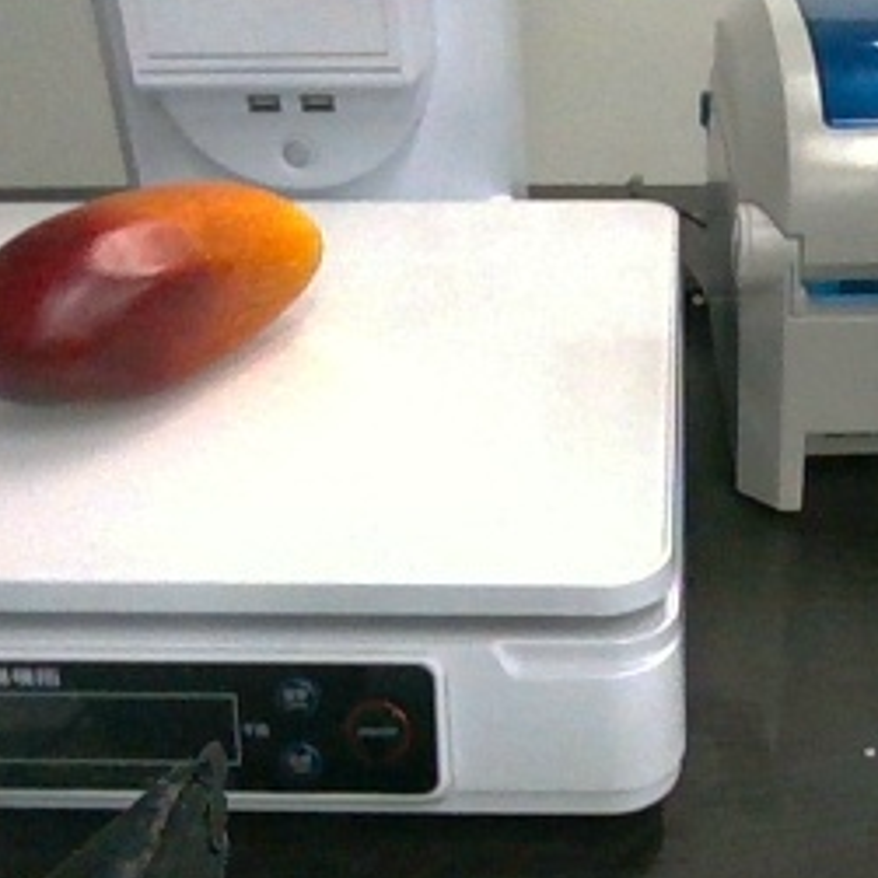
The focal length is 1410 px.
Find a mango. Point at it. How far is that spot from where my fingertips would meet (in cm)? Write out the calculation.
Where the fingertips would meet: pixel (776, 801), depth ≈ 10.1 cm
Mango: pixel (134, 295), depth ≈ 40.3 cm
Forward = object depth − fingertip depth = 40.3 − 10.1 = 30.2 cm
Right of the fingertips ≈ -15.6 cm
Down from the fingertips ≈ -7.6 cm
Total distance = √(forward² + right² + down²) = √(30.2² + (-15.6)² + (-7.6)²) = 34.8 cm
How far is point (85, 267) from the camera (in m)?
0.400
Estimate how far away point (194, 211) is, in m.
0.426
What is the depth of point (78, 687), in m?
0.357
